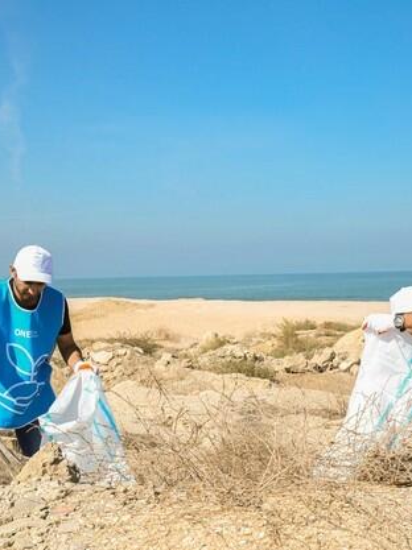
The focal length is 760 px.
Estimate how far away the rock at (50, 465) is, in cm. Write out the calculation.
Opposite edges: (13, 477), (78, 476)
Physical span ≈ 28.9 cm
Span in pixels = √((78 − 13)² + (477 − 476)²) = 65 px
Distance from the camera = focal length × physical span ÷ span in pixels = 760 × 28.9 ÷ 65 = 337.9 cm
